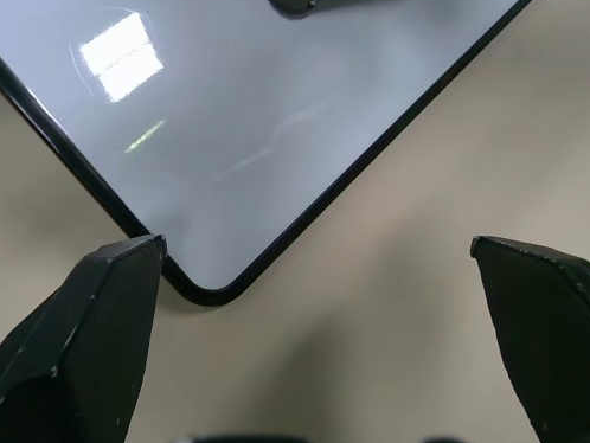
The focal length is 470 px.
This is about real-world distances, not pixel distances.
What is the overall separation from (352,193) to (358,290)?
1.26 inches

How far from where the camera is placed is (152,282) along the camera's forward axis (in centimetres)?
9.5

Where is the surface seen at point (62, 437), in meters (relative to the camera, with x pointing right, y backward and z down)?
(-0.031, -0.062, 0.029)

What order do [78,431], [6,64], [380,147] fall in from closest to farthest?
[78,431] < [6,64] < [380,147]

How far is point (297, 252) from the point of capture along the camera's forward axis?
0.14 metres

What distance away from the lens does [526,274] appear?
0.09 m

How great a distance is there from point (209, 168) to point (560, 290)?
0.09 metres

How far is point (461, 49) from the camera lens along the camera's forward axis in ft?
0.59

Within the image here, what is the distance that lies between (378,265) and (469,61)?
94 millimetres

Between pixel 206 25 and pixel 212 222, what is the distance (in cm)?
5.9

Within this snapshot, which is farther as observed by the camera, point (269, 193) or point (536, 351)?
point (269, 193)

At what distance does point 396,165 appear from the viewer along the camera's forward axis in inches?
6.34

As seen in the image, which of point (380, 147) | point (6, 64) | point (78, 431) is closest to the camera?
point (78, 431)

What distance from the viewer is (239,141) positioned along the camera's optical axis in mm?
135

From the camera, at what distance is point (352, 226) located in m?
0.15

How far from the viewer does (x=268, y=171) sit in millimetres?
138

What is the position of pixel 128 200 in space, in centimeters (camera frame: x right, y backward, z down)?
(-4.2, -11.8, -0.5)

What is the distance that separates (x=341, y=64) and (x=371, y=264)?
0.217 ft

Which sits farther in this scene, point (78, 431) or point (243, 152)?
point (243, 152)

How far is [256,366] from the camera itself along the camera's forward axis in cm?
13.0

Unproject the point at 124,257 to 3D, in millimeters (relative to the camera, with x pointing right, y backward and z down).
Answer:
(-29, -80, 6)

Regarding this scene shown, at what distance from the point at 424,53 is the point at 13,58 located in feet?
0.43

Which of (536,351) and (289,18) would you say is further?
(289,18)
